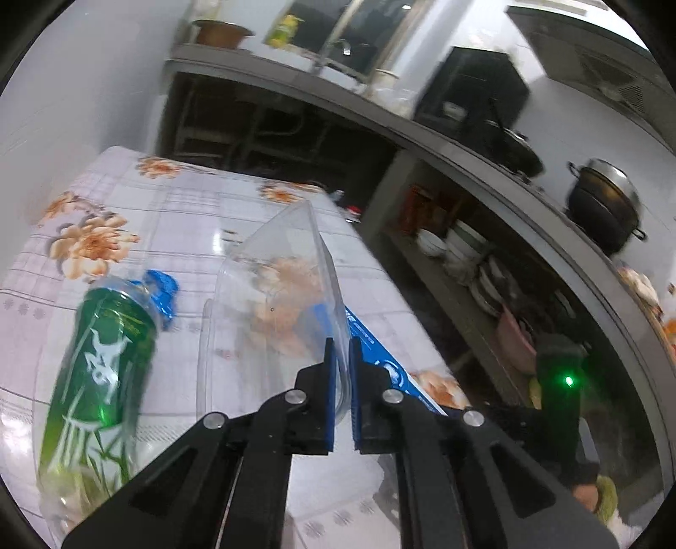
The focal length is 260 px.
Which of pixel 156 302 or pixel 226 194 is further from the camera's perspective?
pixel 226 194

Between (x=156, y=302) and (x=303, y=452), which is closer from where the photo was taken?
(x=303, y=452)

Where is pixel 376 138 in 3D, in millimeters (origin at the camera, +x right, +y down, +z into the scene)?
(208, -784, 1240)

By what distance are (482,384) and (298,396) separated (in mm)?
976

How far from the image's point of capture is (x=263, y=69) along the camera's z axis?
638 millimetres

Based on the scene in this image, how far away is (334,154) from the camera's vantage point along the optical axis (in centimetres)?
126.2

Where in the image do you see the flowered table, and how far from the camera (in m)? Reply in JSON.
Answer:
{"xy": [178, 211], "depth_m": 0.314}

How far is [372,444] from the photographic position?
0.06 m

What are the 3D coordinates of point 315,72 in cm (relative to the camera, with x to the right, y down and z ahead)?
(-12.0, -110.8, 102.1)

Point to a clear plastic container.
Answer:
(275,304)

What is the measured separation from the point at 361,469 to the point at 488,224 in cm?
120.2

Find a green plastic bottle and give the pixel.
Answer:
(102, 380)

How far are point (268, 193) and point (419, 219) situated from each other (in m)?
0.70

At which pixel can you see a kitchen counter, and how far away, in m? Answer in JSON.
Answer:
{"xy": [481, 166], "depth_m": 0.590}

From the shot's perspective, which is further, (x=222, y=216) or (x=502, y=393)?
(x=502, y=393)

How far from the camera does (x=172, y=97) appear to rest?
0.65 meters

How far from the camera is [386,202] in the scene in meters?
1.01

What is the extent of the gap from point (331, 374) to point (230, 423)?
0.04m

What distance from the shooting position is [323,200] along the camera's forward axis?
0.58 meters

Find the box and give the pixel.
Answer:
(380, 355)

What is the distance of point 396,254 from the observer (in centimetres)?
116.5

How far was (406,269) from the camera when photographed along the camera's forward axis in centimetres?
124.3
